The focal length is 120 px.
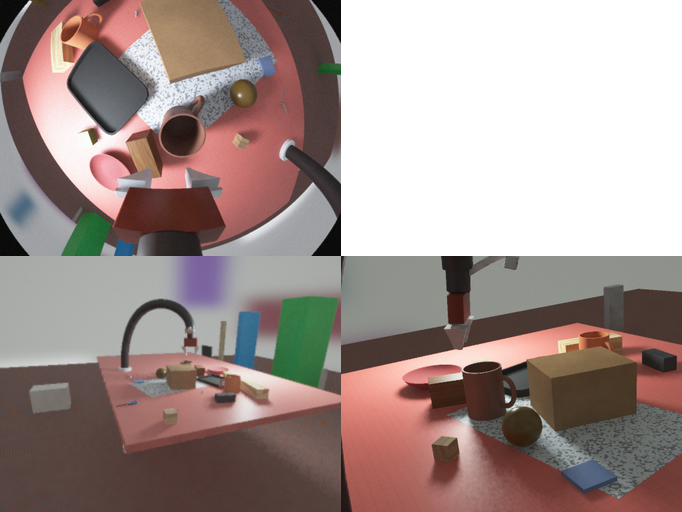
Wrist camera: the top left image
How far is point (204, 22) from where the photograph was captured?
0.414 ft

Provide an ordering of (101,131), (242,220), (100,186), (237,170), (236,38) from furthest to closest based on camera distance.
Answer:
(242,220) → (100,186) → (237,170) → (101,131) → (236,38)

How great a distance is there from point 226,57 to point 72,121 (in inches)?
16.60

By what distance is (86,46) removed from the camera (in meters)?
0.201

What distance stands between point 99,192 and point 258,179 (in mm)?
645

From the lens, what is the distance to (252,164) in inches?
12.64

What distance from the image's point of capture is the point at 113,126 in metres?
0.281

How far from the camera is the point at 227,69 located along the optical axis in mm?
237

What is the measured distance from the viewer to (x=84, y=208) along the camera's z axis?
150.9cm

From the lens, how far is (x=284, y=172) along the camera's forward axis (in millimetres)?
346

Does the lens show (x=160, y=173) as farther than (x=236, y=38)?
Yes

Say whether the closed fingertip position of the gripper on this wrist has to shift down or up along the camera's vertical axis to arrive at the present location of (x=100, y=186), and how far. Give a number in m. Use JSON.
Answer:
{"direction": "down", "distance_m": 0.159}

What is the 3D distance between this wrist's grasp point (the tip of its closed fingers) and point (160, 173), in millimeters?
112

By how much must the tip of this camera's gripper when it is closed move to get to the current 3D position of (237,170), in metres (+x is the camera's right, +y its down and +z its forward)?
(0.221, 0.075, 0.166)

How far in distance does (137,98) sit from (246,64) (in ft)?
0.945

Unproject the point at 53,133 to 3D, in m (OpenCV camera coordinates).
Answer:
(-0.450, 0.022, 0.295)

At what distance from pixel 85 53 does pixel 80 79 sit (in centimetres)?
7.2

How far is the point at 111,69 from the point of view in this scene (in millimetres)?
236

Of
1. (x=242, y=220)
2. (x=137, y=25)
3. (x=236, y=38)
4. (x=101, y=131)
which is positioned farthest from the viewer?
(x=242, y=220)

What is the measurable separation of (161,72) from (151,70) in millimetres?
23

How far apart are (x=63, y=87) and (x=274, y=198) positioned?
3.603 ft

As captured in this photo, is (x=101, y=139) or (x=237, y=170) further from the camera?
(x=237, y=170)

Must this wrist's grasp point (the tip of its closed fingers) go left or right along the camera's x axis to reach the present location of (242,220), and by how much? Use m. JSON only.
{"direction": "right", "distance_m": 0.435}

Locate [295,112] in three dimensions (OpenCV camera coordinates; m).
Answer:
(0.466, -0.057, 0.260)

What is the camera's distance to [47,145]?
31.4 cm

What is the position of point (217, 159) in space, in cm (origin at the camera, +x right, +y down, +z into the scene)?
(13.5, 9.1, 31.2)
